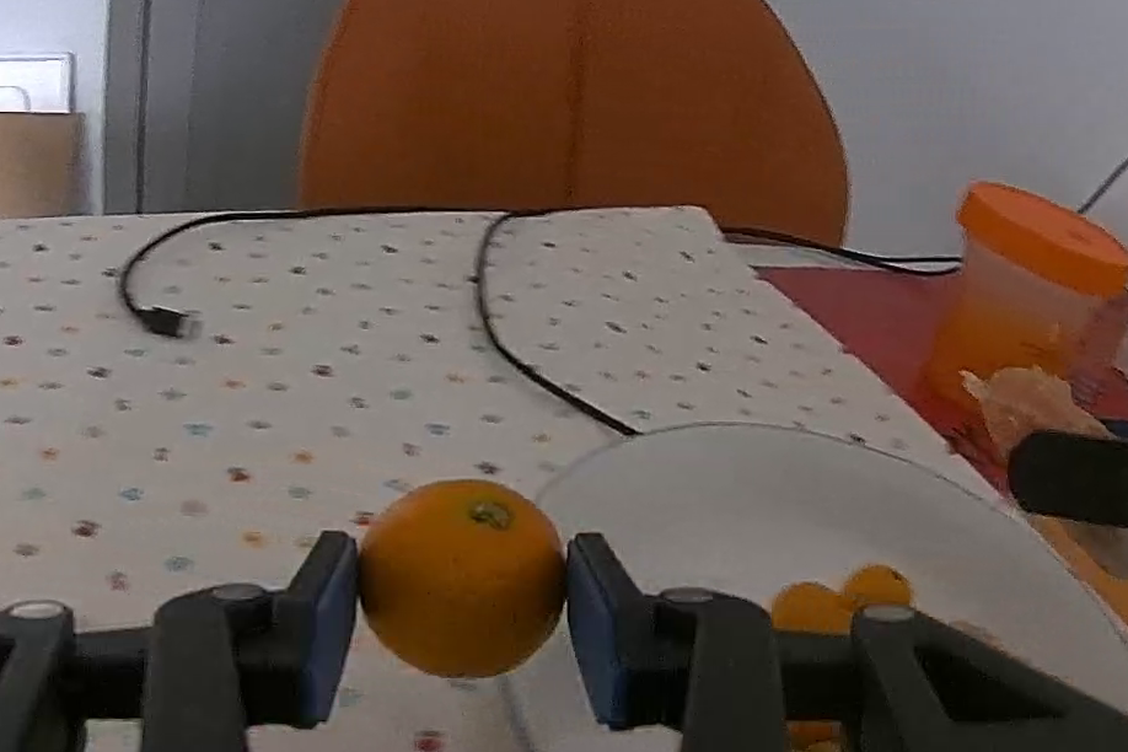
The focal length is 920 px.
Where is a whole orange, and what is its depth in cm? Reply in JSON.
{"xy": [460, 560], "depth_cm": 13.2}
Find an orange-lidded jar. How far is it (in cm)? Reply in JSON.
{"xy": [1040, 267], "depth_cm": 37.9}
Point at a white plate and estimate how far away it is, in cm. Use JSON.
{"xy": [746, 511], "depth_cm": 29.3}
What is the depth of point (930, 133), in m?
0.978
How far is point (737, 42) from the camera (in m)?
0.748
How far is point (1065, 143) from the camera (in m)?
0.798
